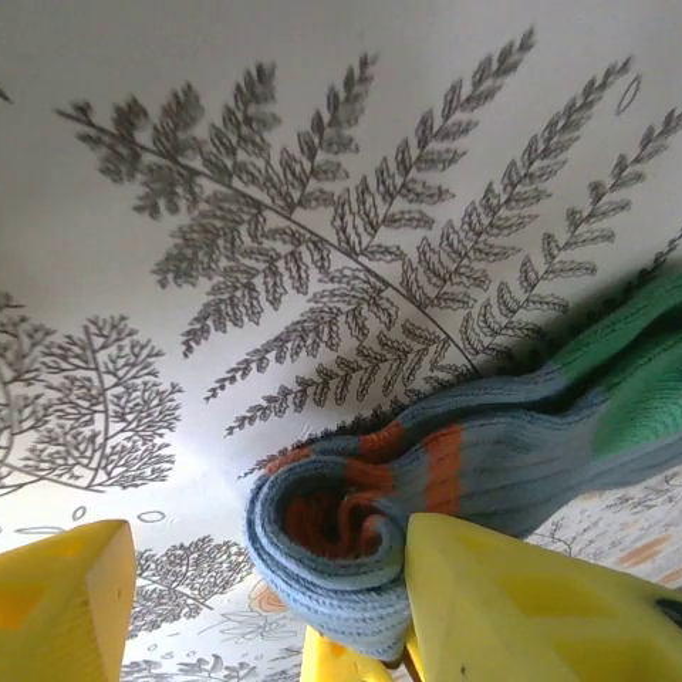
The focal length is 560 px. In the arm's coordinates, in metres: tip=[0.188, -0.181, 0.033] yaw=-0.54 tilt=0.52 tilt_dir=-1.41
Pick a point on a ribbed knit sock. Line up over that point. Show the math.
Ribbed knit sock: at (493, 453)
Where the gripper would land: (230, 441)
Gap right in the picture ≈ 0.057 m
Gap up in the picture ≈ -0.019 m
Picture right, in the arm's axes = (cos(yaw), sin(yaw)) = (cos(-0.54), sin(-0.54)) = (0.858, -0.514)
Picture up, in the arm's axes = (-sin(yaw), cos(yaw)) = (0.514, 0.858)
Move = gap right * picture right + gap up * picture up = 0.057 * (0.858, -0.514) + (-0.019) * (0.514, 0.858) = (0.039, -0.046) m
Goal = tip + move = (0.188, -0.181) + (0.039, -0.046) = (0.227, -0.227) m
Distance to move = sqrt(0.039^2 + (-0.046)^2) = 0.060 m
Lined up before moving (within 0.02 m)? 0.060 >= 0.02, so no
